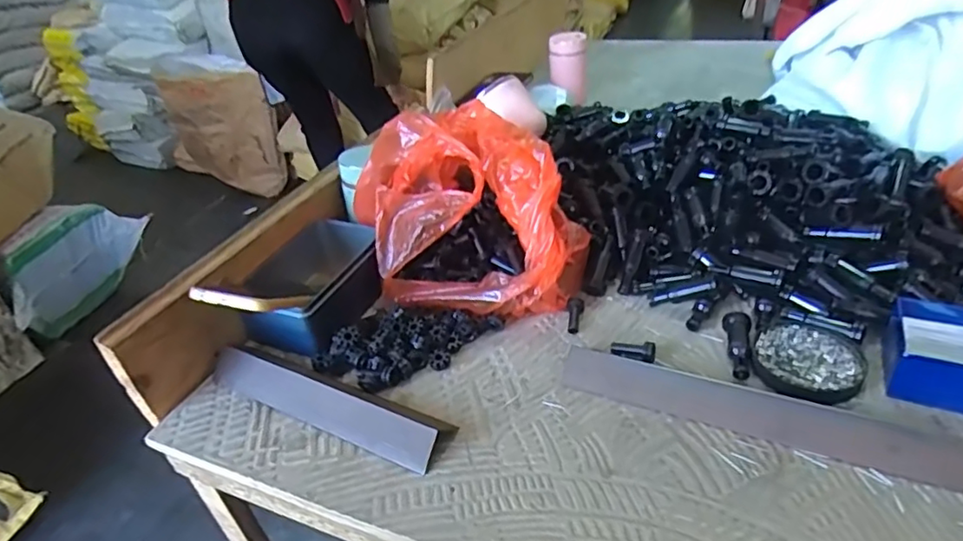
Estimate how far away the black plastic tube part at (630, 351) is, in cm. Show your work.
Endpoints: (609, 349), (655, 352)
Actual size ≈ 4.1 cm
Size in the image = √((655 − 609)² + (352 − 349)²) = 46 px
Focal length ≈ 590 px
Depth = focal length × actual size ÷ size in the image = 590 × 4.1 ÷ 46 = 52.6 cm
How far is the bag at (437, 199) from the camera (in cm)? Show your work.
Endpoints: (360, 222), (575, 222)
Actual size ≈ 22.3 cm
Size in the image = 575 − 360 = 215 px
Depth = focal length × actual size ÷ size in the image = 590 × 22.3 ÷ 215 = 61.2 cm
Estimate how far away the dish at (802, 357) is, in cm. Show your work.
Endpoints: (752, 347), (866, 375)
Actual size ≈ 10.1 cm
Size in the image = √((866 − 752)² + (375 − 347)²) = 117 px
Depth = focal length × actual size ÷ size in the image = 590 × 10.1 ÷ 117 = 50.9 cm
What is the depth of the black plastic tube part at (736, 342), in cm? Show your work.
Endpoints: (737, 311), (737, 380)
Actual size ≈ 5.9 cm
Size in the image = 380 − 311 = 69 px
Depth = focal length × actual size ÷ size in the image = 590 × 5.9 ÷ 69 = 50.4 cm
